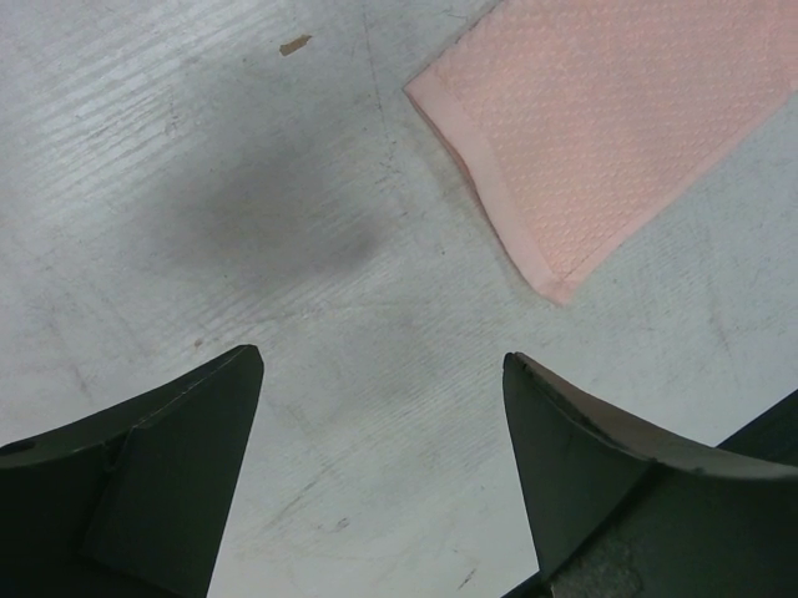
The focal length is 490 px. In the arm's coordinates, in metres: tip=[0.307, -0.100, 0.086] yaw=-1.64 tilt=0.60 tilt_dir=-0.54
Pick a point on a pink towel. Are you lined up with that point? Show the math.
Pink towel: at (580, 111)
Spot straight below the gripper: (337, 287)
Gap right in the image: about 0.112 m
Gap up in the image: about 0.073 m
Image right, in the arm's axes = (cos(yaw), sin(yaw)) = (cos(-1.64), sin(-1.64)) = (-0.069, -0.998)
Image up, in the arm's axes = (-sin(yaw), cos(yaw)) = (0.998, -0.069)
Move = gap right * image right + gap up * image up = 0.112 * (-0.069, -0.998) + 0.073 * (0.998, -0.069) = (0.065, -0.117) m
New position = tip + move = (0.307, -0.100) + (0.065, -0.117) = (0.372, -0.217) m
Distance to move = sqrt(0.065^2 + (-0.117)^2) = 0.134 m
Lined up (within 0.02 m)? 0.134 >= 0.02, so no
